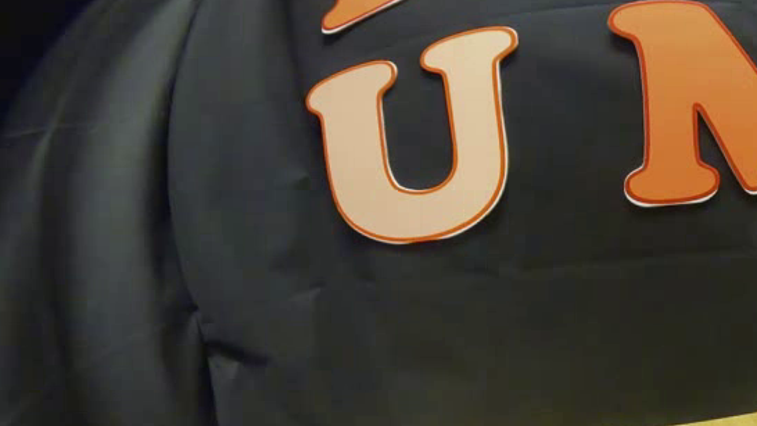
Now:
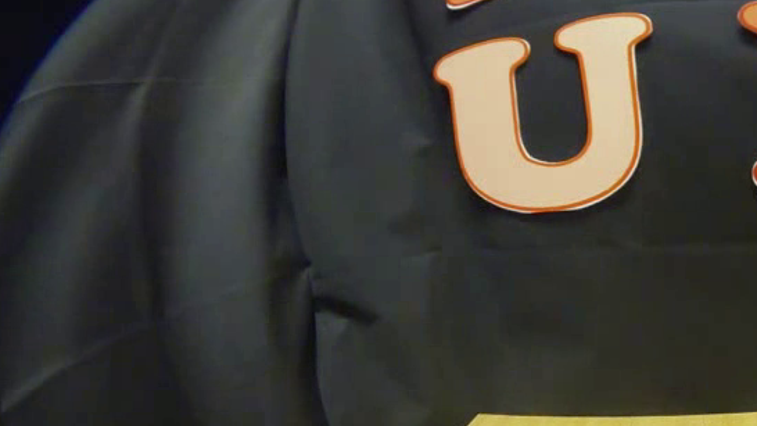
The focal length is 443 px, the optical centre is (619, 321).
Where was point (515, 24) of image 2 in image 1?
[385, 46]
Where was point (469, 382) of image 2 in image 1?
[365, 418]
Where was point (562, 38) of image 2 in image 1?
[427, 58]
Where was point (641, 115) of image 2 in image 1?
[506, 134]
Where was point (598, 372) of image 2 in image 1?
[489, 400]
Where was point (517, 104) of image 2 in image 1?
[385, 131]
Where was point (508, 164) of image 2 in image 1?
[378, 194]
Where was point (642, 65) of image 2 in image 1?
[508, 81]
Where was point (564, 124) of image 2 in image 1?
[431, 148]
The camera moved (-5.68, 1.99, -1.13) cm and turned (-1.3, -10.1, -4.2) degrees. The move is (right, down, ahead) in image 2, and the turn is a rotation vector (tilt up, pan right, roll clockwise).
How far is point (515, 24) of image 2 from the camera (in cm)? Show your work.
Match in image 1: (385, 46)
Lens distortion: too large to triangulate
Depth ≈ 44.8 cm
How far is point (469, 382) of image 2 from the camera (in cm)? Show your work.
Match in image 1: (365, 418)
Lens distortion: too large to triangulate
Depth ≈ 69.6 cm
